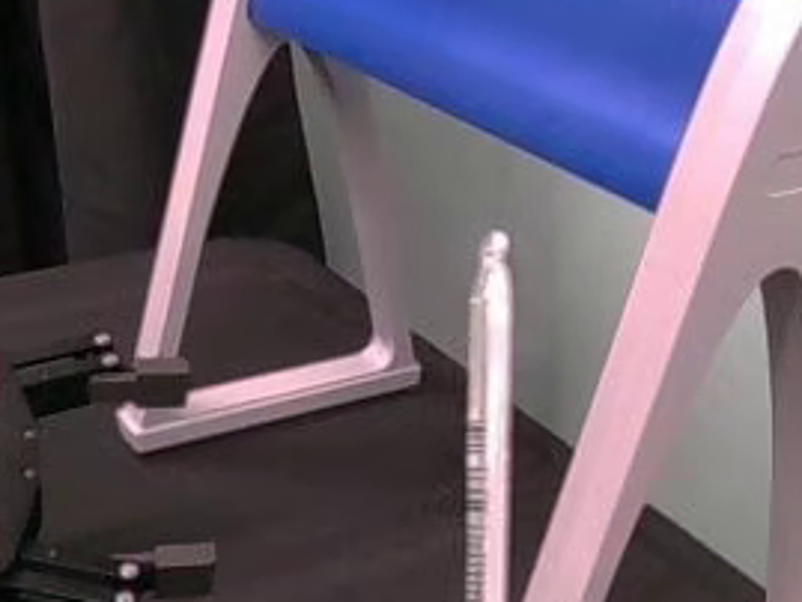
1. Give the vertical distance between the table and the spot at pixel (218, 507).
0 millimetres
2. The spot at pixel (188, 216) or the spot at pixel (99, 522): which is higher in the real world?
the spot at pixel (188, 216)
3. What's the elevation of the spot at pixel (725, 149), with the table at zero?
228 millimetres
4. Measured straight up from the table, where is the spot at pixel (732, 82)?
244 millimetres
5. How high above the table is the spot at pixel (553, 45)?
235 millimetres
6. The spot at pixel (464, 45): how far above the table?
226 millimetres
